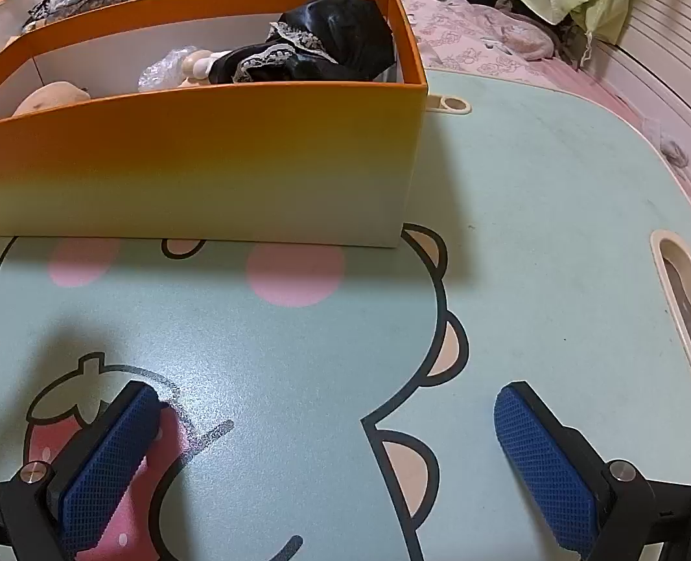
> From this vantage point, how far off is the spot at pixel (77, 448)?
The spot at pixel (77, 448) sits 6.8 centimetres from the camera.
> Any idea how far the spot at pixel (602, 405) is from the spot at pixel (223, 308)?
In the real scene, the spot at pixel (602, 405) and the spot at pixel (223, 308) are separated by 13.6 centimetres, point to point.
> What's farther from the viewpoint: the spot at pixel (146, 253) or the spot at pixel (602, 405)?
Of the spot at pixel (146, 253) and the spot at pixel (602, 405), the one farther from the camera is the spot at pixel (146, 253).
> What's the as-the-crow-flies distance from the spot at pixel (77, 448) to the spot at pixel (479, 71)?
The straight-line distance between the spot at pixel (77, 448) and the spot at pixel (479, 71) is 62.0 centimetres.
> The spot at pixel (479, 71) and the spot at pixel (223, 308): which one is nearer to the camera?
The spot at pixel (479, 71) and the spot at pixel (223, 308) differ in depth, and the closer of them is the spot at pixel (223, 308).
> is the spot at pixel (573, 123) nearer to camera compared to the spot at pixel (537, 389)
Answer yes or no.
no
